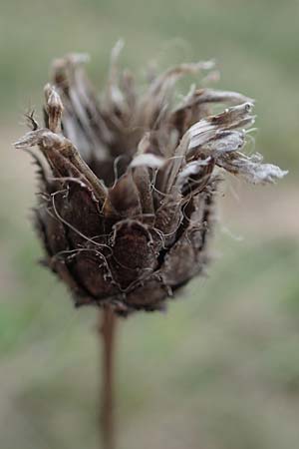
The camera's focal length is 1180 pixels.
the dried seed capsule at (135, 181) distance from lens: 0.102 meters.
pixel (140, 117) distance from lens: 0.124 meters.
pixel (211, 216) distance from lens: 0.113 meters.
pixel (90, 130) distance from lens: 0.123 meters.
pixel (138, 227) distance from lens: 0.103 meters.
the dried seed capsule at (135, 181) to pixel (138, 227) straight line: 0.004 meters.
